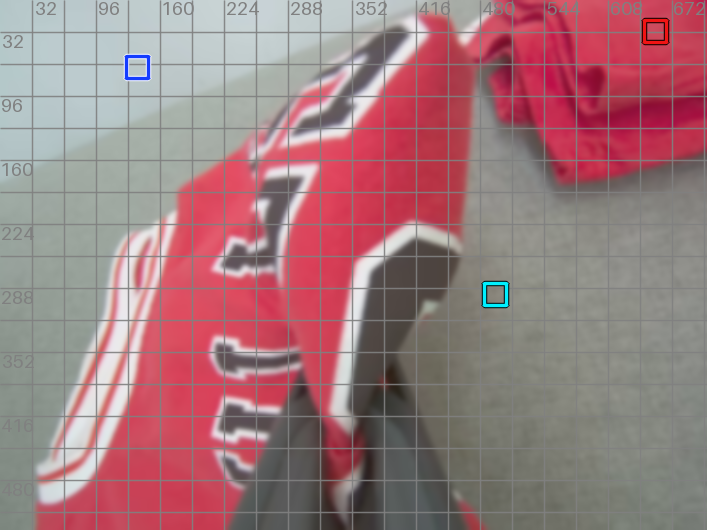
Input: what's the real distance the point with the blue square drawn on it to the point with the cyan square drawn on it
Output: ~24.0 inches
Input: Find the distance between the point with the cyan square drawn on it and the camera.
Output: ~6.9 inches
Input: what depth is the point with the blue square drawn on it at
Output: ~23.1 inches
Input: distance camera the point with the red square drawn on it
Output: ~6.8 inches
